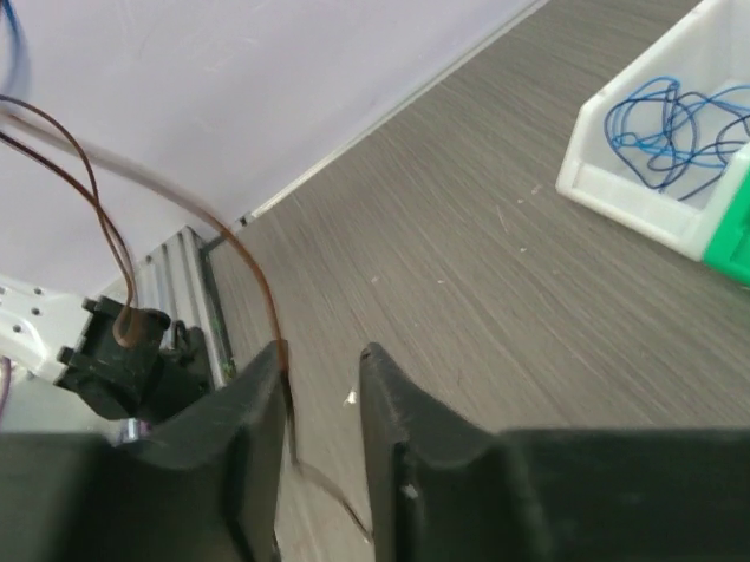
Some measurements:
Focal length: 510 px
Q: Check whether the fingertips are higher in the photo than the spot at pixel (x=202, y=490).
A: Yes.
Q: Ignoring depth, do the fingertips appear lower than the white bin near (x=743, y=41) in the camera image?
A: Yes.
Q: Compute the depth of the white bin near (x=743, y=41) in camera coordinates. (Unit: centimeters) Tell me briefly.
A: Roughly 37.9 cm from the viewpoint.
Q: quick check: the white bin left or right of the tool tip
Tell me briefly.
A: Right, that's it.
